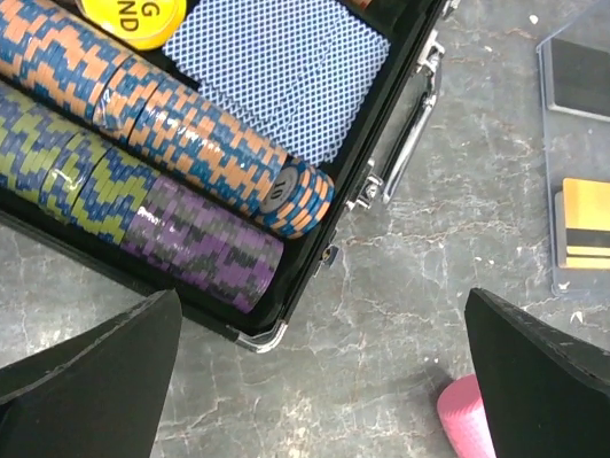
> Could you check which is nearer to the camera, pixel column 596, row 425 or pixel column 385, row 183?
Looks like pixel column 596, row 425.
> Need depth of pixel column 346, row 331 from the camera.
Close to 11.3 in.
> How much distance separates the camera from pixel column 432, row 102?
The camera is 12.5 in from pixel column 432, row 102.
> what's the real distance pixel column 432, row 102 to pixel column 596, row 425
It's about 10.6 in.
> Which is nearer in depth, pixel column 195, row 25 or pixel column 519, row 357?
That would be pixel column 519, row 357.
> distance from camera to pixel column 265, row 67?
The camera is 10.4 in from pixel column 265, row 67.
